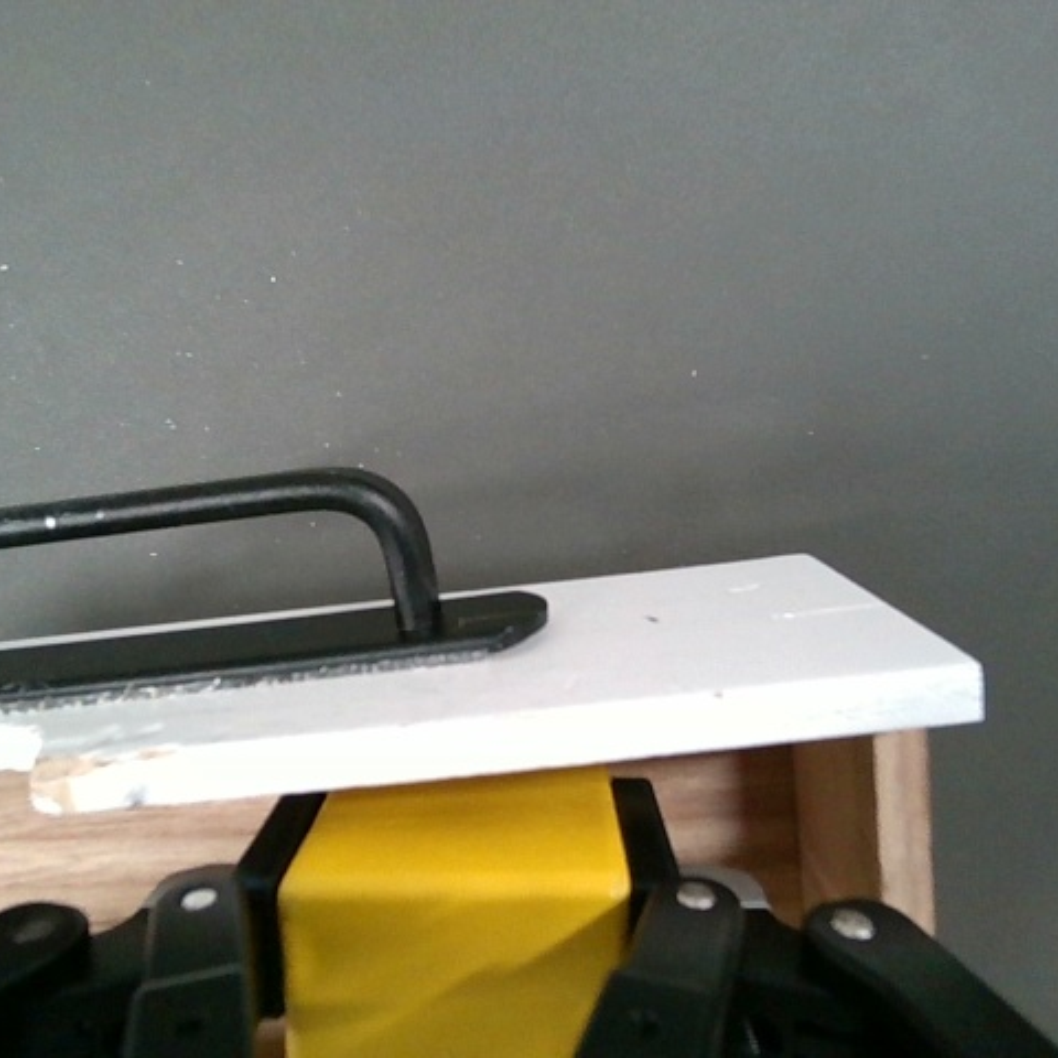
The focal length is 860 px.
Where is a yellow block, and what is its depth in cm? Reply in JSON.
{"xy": [450, 909], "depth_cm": 11.2}
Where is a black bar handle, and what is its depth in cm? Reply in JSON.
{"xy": [342, 490], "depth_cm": 14.9}
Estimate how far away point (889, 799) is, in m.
0.141
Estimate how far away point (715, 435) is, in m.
0.300
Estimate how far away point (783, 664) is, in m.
0.128
